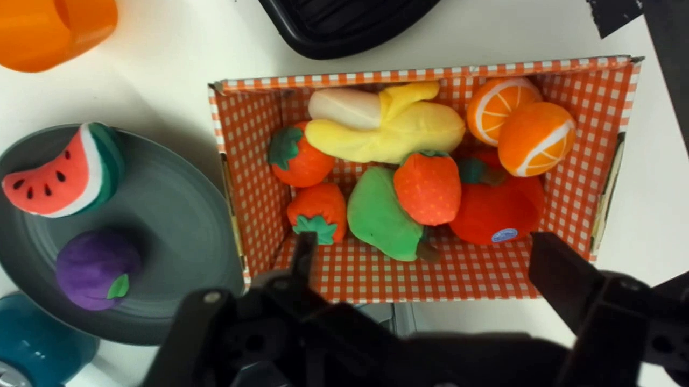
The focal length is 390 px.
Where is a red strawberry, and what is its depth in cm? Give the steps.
Pixel: (428, 188)
Endpoints: (423, 225), (431, 157)
Size in the image = √((431 − 423)² + (225 − 157)²) = 68 px
True size ≈ 5.1 cm
Distance from the camera = focal length × true size / size in the image = 390 × 5.1 / 68 = 29.2 cm
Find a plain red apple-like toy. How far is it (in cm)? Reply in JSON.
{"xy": [498, 212], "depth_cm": 29.6}
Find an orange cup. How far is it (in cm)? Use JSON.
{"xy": [49, 34], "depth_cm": 30.9}
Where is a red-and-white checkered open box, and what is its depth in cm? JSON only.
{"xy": [473, 282], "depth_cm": 31.8}
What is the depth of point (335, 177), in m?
0.368
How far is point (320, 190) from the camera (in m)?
0.336
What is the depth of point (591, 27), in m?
0.315
